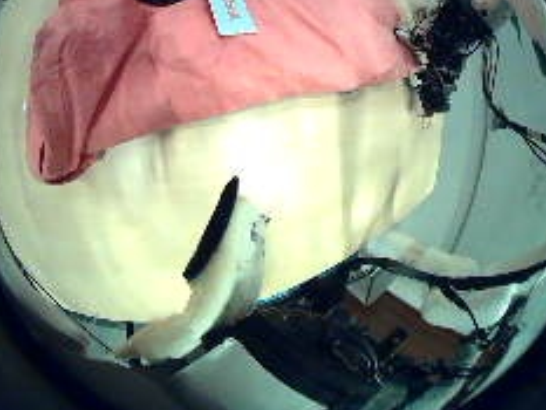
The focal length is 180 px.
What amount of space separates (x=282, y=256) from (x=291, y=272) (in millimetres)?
55

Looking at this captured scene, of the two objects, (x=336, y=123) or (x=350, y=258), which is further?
(x=350, y=258)

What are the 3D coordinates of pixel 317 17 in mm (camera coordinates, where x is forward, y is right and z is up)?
(123, 52, 211)

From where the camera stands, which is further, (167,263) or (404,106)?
(404,106)

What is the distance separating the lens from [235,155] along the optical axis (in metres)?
0.190

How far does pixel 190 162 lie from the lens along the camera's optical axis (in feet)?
0.576

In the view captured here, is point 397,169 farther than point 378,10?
Yes

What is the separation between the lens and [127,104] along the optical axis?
0.340ft

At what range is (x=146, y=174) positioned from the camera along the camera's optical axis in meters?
0.163

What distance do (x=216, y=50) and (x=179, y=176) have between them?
0.131 metres

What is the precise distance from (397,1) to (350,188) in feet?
1.472

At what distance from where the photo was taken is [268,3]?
0.316ft

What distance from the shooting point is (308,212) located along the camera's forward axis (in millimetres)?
277

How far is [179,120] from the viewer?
13.5cm

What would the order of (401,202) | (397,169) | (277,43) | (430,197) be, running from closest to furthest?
(277,43), (397,169), (401,202), (430,197)

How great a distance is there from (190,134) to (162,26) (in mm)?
105

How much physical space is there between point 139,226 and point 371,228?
430 mm

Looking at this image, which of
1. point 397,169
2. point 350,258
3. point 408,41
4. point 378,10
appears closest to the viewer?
point 378,10

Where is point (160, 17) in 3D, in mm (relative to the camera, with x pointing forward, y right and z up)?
(73, -101, 137)

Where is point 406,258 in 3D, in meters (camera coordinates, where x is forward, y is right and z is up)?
(0.385, 0.315, -0.163)

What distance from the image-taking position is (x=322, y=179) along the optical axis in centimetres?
25.9

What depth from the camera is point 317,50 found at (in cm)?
13.7

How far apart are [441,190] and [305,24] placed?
1.230 meters
